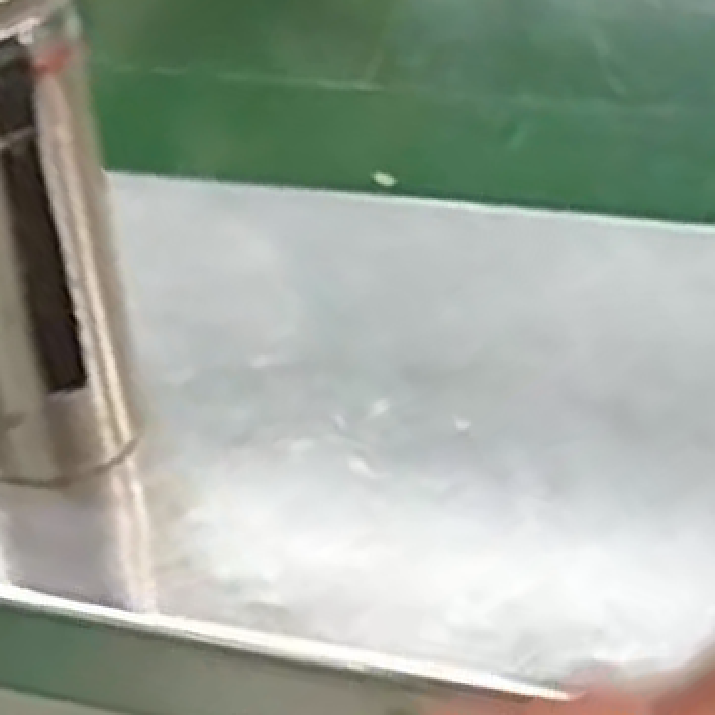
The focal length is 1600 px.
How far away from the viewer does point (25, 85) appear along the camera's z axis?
0.47m

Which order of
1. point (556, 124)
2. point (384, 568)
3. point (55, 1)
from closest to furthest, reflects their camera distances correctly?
point (55, 1) → point (384, 568) → point (556, 124)

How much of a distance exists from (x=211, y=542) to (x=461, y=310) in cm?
14.6

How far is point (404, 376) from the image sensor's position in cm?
61.0

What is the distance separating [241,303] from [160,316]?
3.3 cm

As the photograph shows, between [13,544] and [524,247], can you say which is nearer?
[13,544]

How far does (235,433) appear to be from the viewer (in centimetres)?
60.0

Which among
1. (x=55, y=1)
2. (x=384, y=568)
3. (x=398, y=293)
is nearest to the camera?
(x=55, y=1)

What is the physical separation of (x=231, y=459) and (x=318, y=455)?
0.03 m

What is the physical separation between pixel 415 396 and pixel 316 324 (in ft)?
0.20

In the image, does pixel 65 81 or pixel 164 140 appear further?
pixel 164 140

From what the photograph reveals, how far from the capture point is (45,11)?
498mm

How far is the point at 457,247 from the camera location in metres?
0.67

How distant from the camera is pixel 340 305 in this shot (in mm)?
646

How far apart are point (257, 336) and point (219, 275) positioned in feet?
0.14

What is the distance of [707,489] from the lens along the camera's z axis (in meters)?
0.57

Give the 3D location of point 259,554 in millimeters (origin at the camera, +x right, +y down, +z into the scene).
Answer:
(-34, 67, 552)

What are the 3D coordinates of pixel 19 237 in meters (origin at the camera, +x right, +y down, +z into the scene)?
(-0.109, -0.039, 0.512)

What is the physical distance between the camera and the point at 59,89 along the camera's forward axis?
0.52m

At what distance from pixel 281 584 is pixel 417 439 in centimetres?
7.9

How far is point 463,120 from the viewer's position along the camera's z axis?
82.9 cm

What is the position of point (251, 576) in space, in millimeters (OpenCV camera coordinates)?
(-36, 73, 545)
